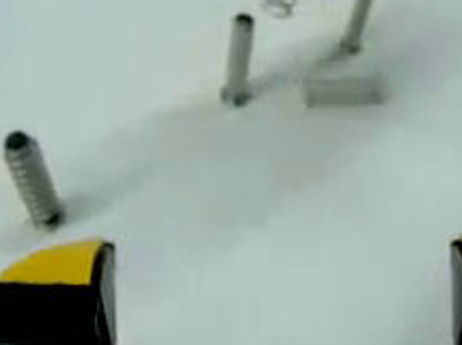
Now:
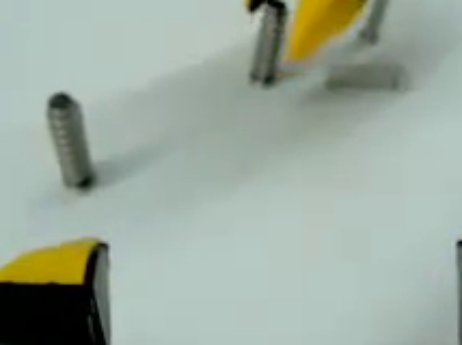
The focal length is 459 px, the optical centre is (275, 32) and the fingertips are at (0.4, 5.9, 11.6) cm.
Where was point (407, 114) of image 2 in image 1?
[391, 126]
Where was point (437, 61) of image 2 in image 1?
[421, 68]
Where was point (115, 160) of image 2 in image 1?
[84, 195]
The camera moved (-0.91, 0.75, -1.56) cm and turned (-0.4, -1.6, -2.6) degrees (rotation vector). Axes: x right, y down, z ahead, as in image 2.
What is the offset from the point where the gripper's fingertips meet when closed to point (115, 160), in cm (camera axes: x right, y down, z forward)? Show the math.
Match in image 1: (84, 195)
Lens distortion: too large to triangulate
Depth by eye ~ 22.2 cm
Right of the camera ~ -8.3 cm
Down from the camera ~ 6.7 cm
Offset = (right, down, depth) - fingertips = (-8.3, 6.7, 22.2) - (0.4, 5.9, 11.6) = (-8.7, 0.8, 10.6) cm
Between the fingers? no
